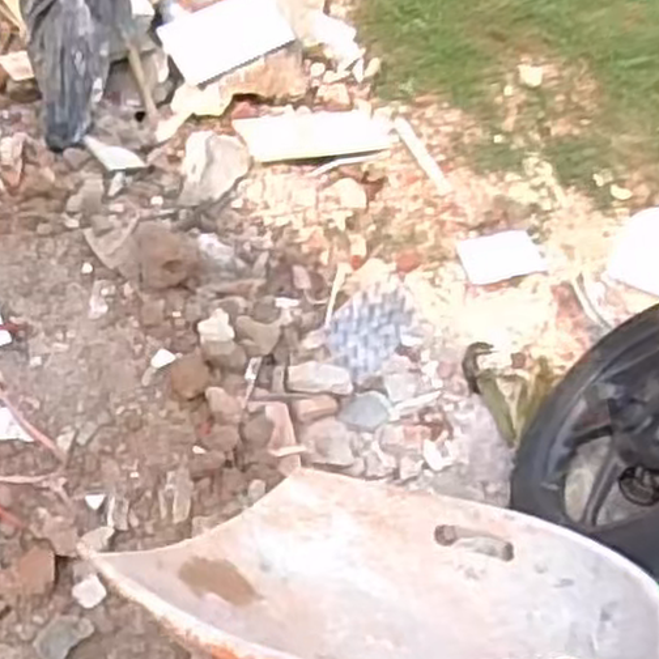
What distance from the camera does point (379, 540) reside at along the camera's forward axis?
0.978 meters

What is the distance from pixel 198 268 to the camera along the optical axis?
1494 millimetres

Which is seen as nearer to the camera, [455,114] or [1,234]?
[1,234]

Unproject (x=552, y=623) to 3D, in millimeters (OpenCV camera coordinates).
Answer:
(204, 269, 900)

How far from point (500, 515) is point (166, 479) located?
0.547 m

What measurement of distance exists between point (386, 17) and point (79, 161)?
85.0cm

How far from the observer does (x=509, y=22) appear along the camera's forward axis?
206.6 centimetres

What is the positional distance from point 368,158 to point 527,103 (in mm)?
365

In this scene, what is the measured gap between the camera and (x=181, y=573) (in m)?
0.846

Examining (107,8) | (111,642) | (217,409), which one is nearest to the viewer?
(111,642)

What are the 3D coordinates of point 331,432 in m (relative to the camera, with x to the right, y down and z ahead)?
(0.002, 0.159, 1.496)

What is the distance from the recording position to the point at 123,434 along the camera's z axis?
4.617ft

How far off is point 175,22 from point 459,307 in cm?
73.5

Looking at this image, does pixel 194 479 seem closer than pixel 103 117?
Yes

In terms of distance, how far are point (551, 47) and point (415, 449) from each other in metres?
0.981

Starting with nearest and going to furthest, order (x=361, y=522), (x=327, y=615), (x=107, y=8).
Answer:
(x=327, y=615) < (x=361, y=522) < (x=107, y=8)

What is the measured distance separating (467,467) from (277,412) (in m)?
0.316

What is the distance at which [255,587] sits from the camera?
2.906ft

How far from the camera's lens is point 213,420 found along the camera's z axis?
1.363 metres

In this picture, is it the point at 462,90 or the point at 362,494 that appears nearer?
the point at 362,494

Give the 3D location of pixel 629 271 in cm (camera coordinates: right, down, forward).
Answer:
(53.5, -10.4, 175.4)

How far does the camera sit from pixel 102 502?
1.329 metres

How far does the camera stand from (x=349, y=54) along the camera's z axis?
197.6cm
